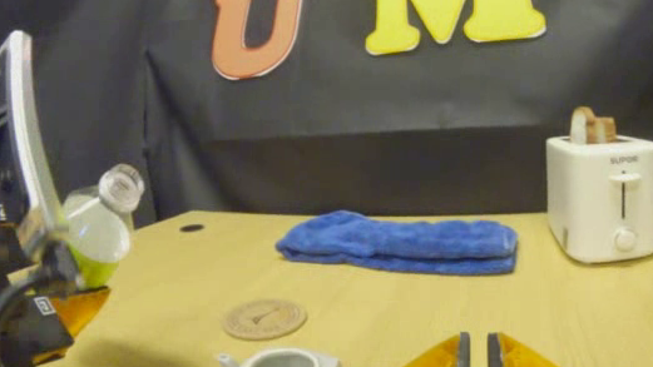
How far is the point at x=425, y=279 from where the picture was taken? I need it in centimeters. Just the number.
46.7

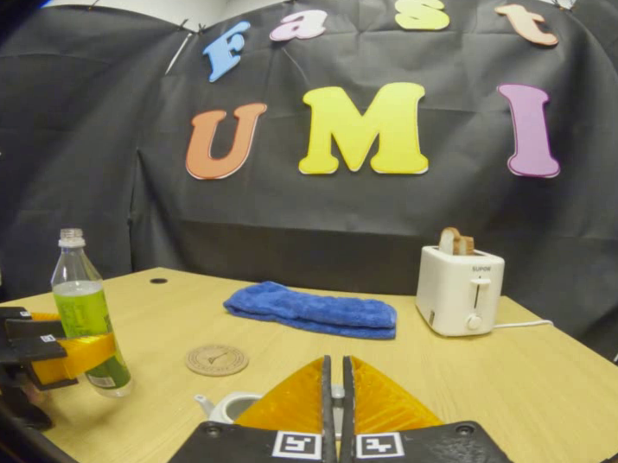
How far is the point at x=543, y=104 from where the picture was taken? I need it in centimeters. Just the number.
46.4

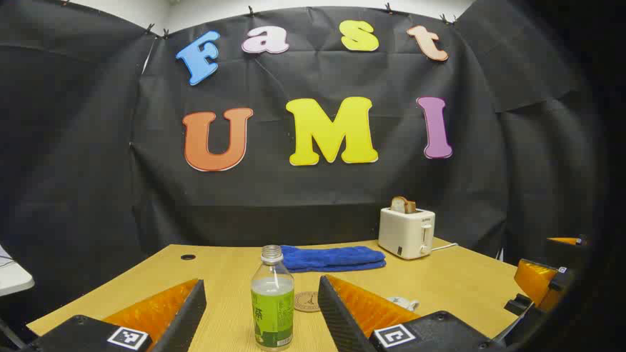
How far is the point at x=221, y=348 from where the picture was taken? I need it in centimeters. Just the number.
23.0

